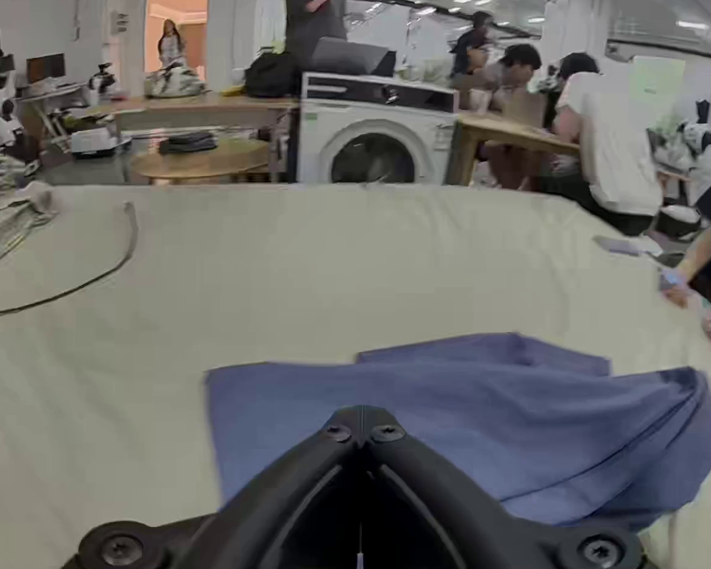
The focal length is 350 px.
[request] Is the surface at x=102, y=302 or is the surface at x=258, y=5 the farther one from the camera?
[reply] the surface at x=258, y=5
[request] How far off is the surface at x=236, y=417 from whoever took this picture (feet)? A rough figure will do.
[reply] 1 foot
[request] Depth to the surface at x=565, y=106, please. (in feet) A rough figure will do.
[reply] 4 feet
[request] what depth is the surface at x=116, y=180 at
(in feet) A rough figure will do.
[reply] 8 feet
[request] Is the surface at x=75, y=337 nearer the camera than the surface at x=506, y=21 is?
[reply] yes
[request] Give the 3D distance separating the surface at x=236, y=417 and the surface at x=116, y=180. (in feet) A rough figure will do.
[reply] 10 feet
